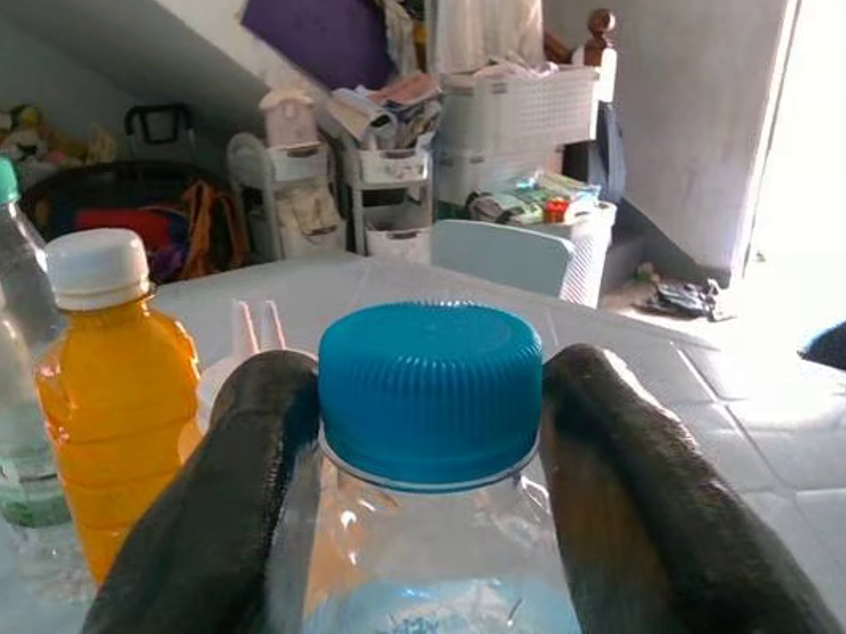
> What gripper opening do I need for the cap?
3.1 cm
